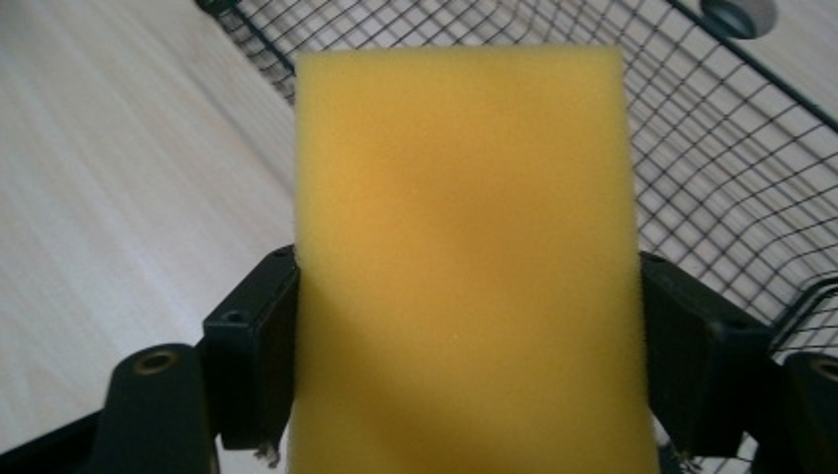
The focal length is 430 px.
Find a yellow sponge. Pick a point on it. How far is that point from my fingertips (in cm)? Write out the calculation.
Where the fingertips would meet: pixel (452, 261), depth ≈ 11.2 cm
Yellow sponge: pixel (465, 257), depth ≈ 8.0 cm
Ahead = object depth − fingertip depth = 8.0 − 11.2 = -3.2 cm
Right of the fingertips ≈ 0.0 cm
Down from the fingertips ≈ -0.3 cm
Total distance = √(ahead² + right² + down²) = √((-3.2)² + 0.0² + (-0.3)²) = 3.2 cm
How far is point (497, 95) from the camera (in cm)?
8.3
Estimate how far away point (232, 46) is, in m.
0.27
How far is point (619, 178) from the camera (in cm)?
8.2
